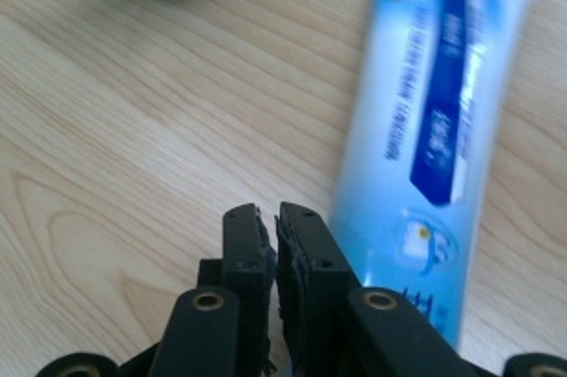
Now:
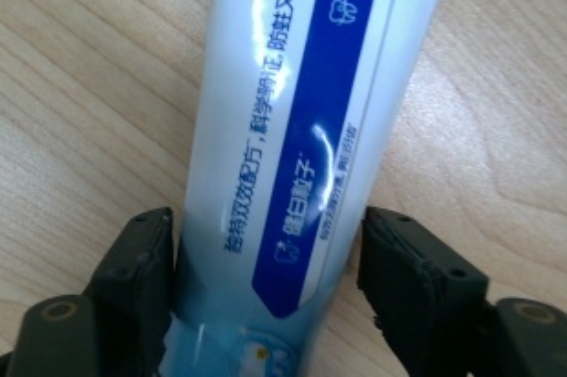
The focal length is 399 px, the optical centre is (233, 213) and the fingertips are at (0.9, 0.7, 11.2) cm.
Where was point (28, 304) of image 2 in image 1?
[177, 294]
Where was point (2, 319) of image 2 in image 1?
[150, 309]
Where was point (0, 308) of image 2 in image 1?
[151, 298]
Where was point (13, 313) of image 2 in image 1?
[162, 303]
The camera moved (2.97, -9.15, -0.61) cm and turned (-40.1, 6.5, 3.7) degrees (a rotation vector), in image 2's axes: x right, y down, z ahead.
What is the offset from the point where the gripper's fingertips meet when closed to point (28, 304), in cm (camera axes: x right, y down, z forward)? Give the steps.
In image 1: (177, 294)
Lens distortion: small
Without the rotation = (177, 294) rotated by (40.1, -6.5, -3.7) degrees = (115, 0)
Parallax in y = 0 - 304 = -304 px
Pixels from centre = 0 - 213 = -213 px
Depth = (focal length · move down - pixels from centre · move ahead) / parallax = (399 · (-9.15) - (-213) · (-0.61)) / (-304) = (-3650.85 - 129.93) / (-304) = -3780.78 / (-304) = 12.4 cm
Right of the camera = (x - centre x) · depth / focal length = (28 - 233) · 12.4 / 399 = -6.4 cm
Down from the camera = (y - centre y) · depth / focal length = (304 - 213) · 12.4 / 399 = 2.8 cm
Offset = (right, down, depth) - fingertips = (-6.4, 2.8, 12.4) - (0.9, 0.7, 11.2) = (-7.3, 2.1, 1.2) cm
Between the fingers? no
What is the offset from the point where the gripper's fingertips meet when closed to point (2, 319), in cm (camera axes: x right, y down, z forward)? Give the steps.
In image 1: (150, 309)
Lens distortion: small
Without the rotation = (150, 309) rotated by (40.1, -6.5, -3.7) degrees = (88, 20)
Parallax in y = 20 - 319 = -299 px
Pixels from centre = 20 - 213 = -193 px
Depth = (focal length · move down - pixels from centre · move ahead) / parallax = (399 · (-9.15) - (-193) · (-0.61)) / (-299) = (-3650.85 - 117.73) / (-299) = -3768.58 / (-299) = 12.6 cm
Right of the camera = (x - centre x) · depth / focal length = (2 - 233) · 12.6 / 399 = -7.3 cm
Down from the camera = (y - centre y) · depth / focal length = (319 - 213) · 12.6 / 399 = 3.3 cm
Offset = (right, down, depth) - fingertips = (-7.3, 3.3, 12.6) - (0.9, 0.7, 11.2) = (-8.2, 2.6, 1.4) cm
Between the fingers? no
